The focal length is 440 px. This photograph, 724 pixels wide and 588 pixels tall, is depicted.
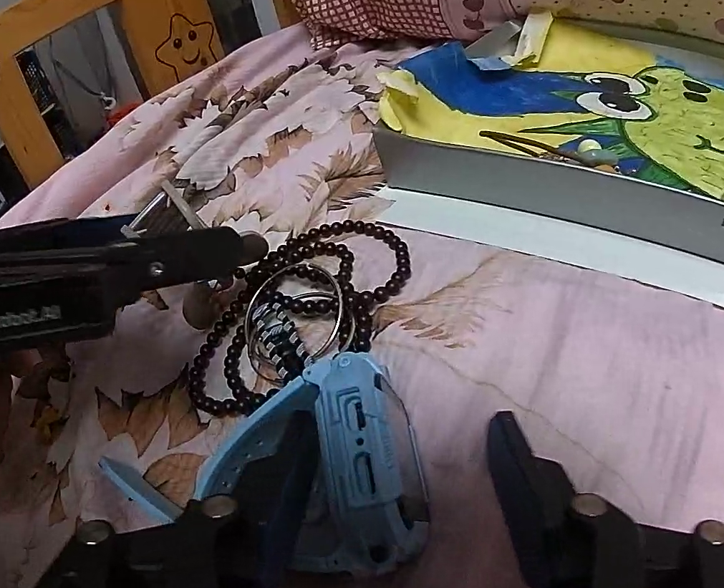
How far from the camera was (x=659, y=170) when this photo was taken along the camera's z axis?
188 mm

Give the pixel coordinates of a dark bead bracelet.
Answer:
(296,306)

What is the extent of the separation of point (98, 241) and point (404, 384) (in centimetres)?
16.0

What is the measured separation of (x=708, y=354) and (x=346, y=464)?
0.401 ft

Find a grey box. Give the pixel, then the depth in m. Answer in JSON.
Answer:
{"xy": [662, 234], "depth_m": 0.150}

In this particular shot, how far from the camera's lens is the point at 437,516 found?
4.24 inches

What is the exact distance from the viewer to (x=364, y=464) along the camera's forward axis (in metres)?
0.090

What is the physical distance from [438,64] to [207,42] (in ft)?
1.243

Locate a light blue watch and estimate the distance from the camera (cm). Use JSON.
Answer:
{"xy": [354, 463], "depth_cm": 9.1}

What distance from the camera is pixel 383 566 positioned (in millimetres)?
84

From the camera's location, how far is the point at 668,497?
0.090 meters

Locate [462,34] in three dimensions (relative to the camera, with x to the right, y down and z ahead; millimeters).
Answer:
(91, -250, 361)

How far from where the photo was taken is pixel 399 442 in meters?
0.098

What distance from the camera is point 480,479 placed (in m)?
0.111

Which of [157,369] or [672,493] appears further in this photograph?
[157,369]

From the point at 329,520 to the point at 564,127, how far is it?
0.248 m

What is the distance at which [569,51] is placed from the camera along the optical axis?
11.76 inches

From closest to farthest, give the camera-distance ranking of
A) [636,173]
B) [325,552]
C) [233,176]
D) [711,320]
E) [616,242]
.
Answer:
[325,552] → [711,320] → [616,242] → [636,173] → [233,176]

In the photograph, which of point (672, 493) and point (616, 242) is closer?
point (672, 493)

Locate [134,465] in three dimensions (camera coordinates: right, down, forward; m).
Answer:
(-0.088, 0.063, 0.142)
